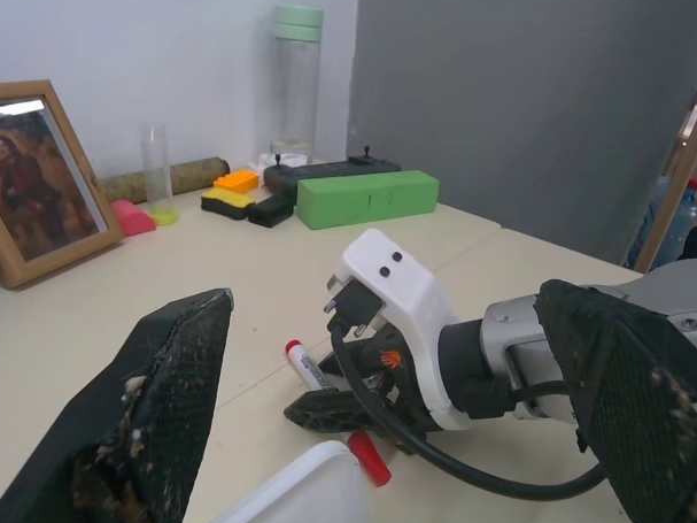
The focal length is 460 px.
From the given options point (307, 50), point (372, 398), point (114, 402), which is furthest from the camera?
point (307, 50)

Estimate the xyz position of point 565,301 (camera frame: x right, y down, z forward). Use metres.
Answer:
(0.044, 0.008, 0.092)

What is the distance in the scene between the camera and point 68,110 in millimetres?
613

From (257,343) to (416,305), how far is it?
203 millimetres

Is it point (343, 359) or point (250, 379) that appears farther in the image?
point (250, 379)

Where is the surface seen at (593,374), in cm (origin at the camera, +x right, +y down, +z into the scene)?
(4.4, 2.0, 8.1)

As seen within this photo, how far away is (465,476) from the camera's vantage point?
21.0cm

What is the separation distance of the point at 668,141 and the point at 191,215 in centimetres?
82.9

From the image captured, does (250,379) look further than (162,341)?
Yes

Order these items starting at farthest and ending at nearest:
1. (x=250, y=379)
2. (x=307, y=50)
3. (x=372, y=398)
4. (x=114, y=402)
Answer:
(x=307, y=50)
(x=250, y=379)
(x=372, y=398)
(x=114, y=402)

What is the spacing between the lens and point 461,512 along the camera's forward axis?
0.27 m

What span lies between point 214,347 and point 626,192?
3.069 feet

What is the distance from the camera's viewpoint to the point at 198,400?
0.260 feet

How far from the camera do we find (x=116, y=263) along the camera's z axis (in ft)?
1.72

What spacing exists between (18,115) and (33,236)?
0.13 metres

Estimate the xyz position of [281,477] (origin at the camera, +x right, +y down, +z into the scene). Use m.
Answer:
(-0.024, 0.079, 0.166)

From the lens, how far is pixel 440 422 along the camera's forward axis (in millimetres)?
253

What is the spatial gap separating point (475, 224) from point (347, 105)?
0.47 metres

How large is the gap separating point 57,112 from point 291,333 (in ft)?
1.26

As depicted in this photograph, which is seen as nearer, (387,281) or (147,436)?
(147,436)

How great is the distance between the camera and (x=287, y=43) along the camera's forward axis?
0.75 meters

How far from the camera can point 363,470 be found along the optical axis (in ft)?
0.95

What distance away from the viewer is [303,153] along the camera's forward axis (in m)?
0.84
